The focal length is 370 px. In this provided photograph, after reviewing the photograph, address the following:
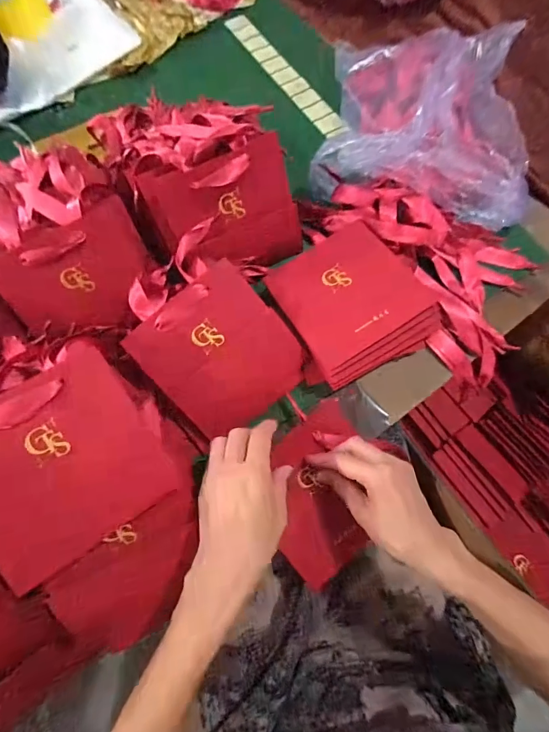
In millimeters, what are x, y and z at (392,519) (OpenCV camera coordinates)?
(101, 132, 317)

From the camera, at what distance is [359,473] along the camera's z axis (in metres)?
0.335

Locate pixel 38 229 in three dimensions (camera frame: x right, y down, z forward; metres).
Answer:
(-0.239, -0.138, 0.375)

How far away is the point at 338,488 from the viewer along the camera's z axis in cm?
35.7

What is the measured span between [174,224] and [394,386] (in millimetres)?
550

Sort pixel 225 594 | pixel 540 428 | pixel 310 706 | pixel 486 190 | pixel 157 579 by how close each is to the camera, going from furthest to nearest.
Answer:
pixel 540 428
pixel 486 190
pixel 310 706
pixel 157 579
pixel 225 594

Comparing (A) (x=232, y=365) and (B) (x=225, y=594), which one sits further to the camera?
(A) (x=232, y=365)

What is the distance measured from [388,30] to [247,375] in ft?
2.048

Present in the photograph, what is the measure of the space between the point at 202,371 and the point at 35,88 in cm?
54.0

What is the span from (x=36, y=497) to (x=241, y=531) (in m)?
0.164

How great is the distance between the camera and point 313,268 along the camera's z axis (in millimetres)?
432

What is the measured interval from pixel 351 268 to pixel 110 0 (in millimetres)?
648

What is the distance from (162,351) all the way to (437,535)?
0.304 metres

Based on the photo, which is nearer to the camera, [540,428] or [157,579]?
[157,579]

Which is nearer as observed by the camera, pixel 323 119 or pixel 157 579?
pixel 157 579

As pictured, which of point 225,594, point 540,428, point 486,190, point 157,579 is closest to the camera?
point 225,594

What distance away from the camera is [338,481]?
14.02 inches

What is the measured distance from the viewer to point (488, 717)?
1.248 feet

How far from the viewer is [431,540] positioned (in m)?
0.316

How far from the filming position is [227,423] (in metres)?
0.393

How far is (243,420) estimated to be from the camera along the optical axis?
39.9cm

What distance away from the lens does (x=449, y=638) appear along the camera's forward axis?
1.404ft

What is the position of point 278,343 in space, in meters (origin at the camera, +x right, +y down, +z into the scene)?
(0.004, -0.025, 0.403)
